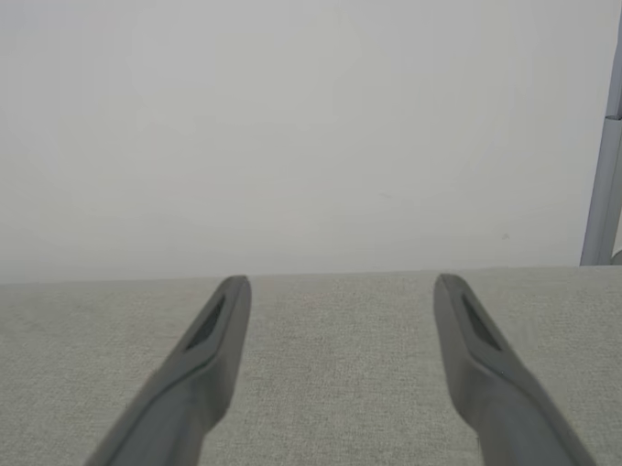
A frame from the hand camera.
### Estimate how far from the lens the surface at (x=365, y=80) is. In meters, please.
0.504 meters

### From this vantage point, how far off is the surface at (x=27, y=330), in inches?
17.1 inches

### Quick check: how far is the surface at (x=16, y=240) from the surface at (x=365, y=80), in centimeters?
53.1 centimeters

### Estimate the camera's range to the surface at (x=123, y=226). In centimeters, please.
62.7 centimeters

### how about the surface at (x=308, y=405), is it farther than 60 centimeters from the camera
no

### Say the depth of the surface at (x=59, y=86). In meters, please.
0.539 meters

